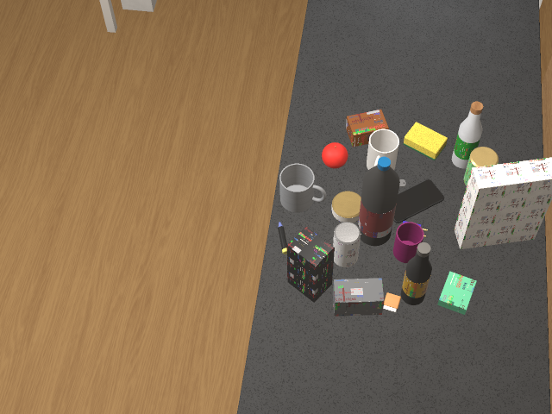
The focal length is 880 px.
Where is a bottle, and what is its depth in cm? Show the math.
Position in the image: (467, 136)
Edge pixels: (458, 131), (479, 137)
Size in the image = √((479 − 458)² + (137 − 131)²) = 22 px
Real size ≈ 5.8 cm
Depth = focal length × real size ÷ size in the image = 880 × 5.8 ÷ 22 = 232.0 cm
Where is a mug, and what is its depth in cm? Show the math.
Position in the image: (407, 241)
Edge pixels: (397, 259), (415, 223)
Size in the image = √((415 − 397)² + (259 − 223)²) = 40 px
Real size ≈ 10.4 cm
Depth = focal length × real size ÷ size in the image = 880 × 10.4 ÷ 40 = 228.8 cm
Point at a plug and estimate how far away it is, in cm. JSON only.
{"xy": [392, 303], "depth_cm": 216.6}
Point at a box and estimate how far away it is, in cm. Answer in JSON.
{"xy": [310, 264], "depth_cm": 203.8}
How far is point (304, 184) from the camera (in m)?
2.36
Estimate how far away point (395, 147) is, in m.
2.36
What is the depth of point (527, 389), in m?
2.05
